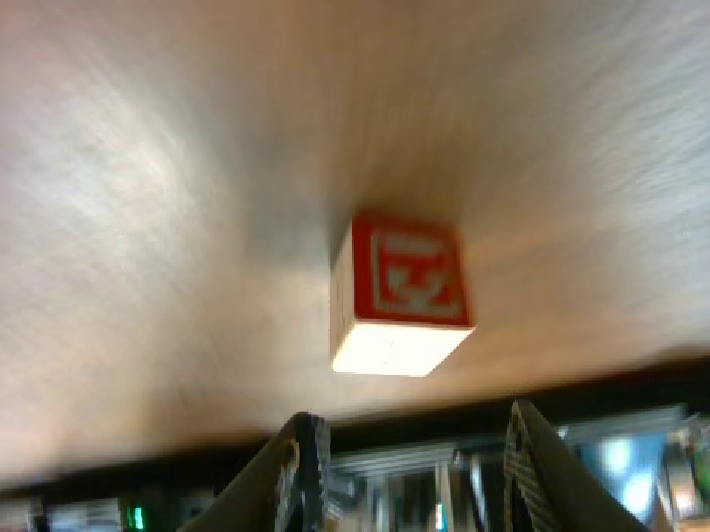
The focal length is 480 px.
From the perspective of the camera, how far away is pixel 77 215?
4.79 inches

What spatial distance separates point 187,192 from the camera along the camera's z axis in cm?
11.5

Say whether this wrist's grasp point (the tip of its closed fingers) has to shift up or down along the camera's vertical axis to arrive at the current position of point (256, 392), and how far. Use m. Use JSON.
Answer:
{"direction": "down", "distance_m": 0.027}

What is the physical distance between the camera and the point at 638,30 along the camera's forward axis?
0.257 feet

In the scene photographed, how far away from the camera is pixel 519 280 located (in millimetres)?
149

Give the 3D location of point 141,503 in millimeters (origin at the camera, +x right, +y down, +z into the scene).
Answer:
(-145, 162, 340)

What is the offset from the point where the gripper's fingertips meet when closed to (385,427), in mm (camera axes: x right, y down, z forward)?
(11, 63, 194)

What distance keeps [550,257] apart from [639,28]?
0.072 metres

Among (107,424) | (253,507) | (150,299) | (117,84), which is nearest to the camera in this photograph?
(253,507)

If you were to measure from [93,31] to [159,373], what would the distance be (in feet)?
0.525

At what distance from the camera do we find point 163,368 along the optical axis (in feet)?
0.685

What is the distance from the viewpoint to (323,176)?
0.110m

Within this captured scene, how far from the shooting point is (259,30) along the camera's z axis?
81 mm

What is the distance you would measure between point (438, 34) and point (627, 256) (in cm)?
9.6

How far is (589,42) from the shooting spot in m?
0.080

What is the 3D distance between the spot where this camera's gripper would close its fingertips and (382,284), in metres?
0.035

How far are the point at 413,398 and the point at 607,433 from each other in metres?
0.109

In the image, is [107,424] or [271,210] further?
[107,424]

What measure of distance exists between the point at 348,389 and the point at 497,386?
7.6 cm

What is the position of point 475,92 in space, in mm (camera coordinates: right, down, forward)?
(23, -33, 90)

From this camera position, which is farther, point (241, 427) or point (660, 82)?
point (241, 427)

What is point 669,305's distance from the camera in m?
0.165

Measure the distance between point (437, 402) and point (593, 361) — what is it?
86mm

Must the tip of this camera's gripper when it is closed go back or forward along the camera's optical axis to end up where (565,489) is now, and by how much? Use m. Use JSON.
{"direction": "back", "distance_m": 0.030}

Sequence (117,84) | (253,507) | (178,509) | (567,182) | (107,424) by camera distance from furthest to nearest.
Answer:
(178,509), (107,424), (567,182), (117,84), (253,507)

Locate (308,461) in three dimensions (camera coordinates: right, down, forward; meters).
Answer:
(-0.009, 0.038, 0.094)
